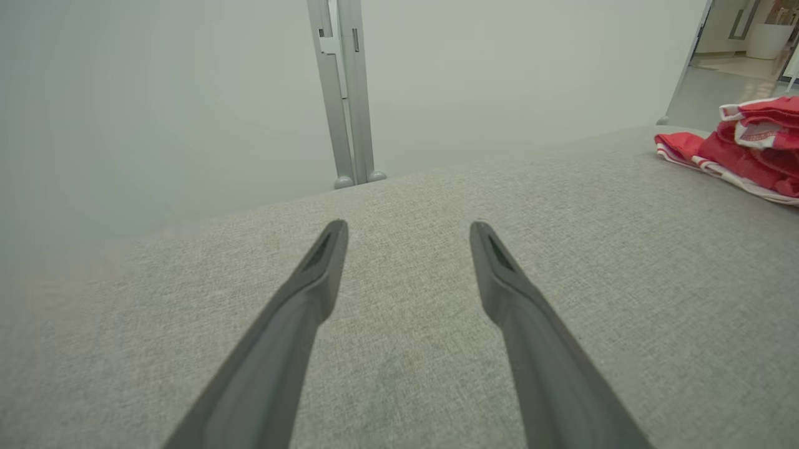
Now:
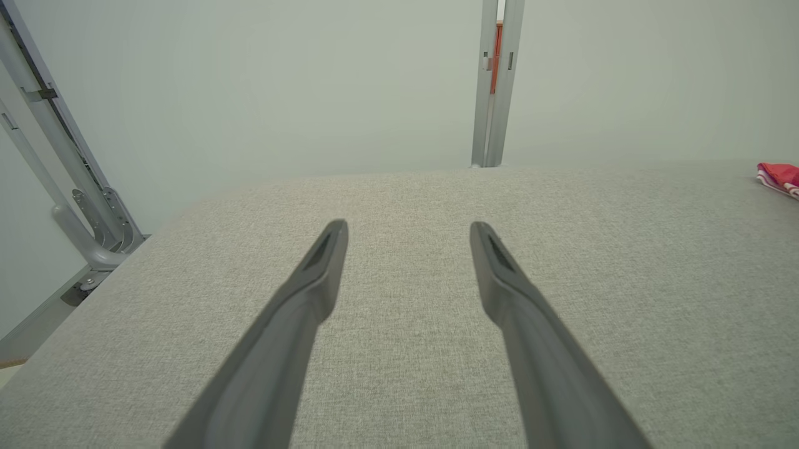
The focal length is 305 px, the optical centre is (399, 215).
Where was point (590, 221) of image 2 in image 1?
hidden
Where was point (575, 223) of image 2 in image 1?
[467, 290]
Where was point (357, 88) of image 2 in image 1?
[139, 95]
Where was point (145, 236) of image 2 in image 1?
out of view
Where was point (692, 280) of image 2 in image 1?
[683, 383]
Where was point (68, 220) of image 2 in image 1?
out of view
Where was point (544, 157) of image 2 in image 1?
[421, 155]
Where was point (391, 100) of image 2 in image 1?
[201, 106]
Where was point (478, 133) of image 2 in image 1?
[337, 137]
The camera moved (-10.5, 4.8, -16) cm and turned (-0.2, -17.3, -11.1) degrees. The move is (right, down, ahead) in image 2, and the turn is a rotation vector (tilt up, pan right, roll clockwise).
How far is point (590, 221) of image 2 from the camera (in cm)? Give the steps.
Same point in image 1: hidden, so can't triangulate
Depth ≈ 32.4 cm
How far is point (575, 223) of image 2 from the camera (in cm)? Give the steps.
Same point in image 1: (467, 290)
Lens distortion: small
With the camera's turn undone = (467, 290) rotated by (0.2, 17.3, 11.1) degrees = (555, 320)
Shift in y = 320 - 223 = 97 px
Pixels from centre = 320 - 215 = 105 px
Depth = (focal length × move down - pixels from centre × move ahead) / shift = (305 × 4.8 - 105 × (-16)) / 97 = (1464 - (-1680)) / 97 = 3144 / 97 = 32.4 cm
